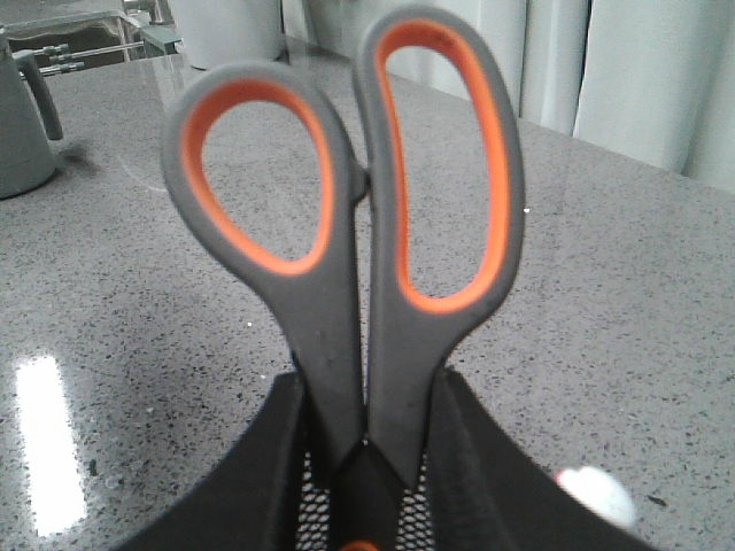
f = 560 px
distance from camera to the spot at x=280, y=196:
0.47 metres.
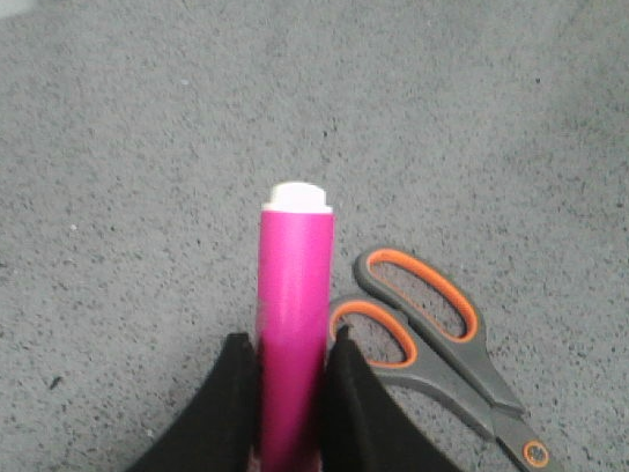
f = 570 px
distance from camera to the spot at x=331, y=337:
0.29 metres.
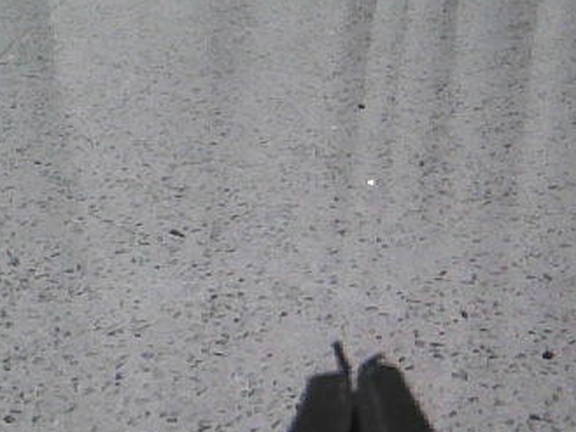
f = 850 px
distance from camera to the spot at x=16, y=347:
0.24 metres.
